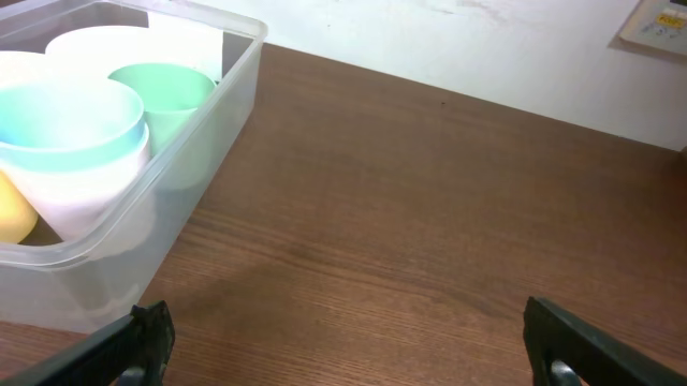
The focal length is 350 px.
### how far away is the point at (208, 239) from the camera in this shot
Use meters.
0.277

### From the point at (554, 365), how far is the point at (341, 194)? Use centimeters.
27.5

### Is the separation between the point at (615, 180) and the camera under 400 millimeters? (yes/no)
no

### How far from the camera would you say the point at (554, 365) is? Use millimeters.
79

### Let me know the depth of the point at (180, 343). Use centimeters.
21.6

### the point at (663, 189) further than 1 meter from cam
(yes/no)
no

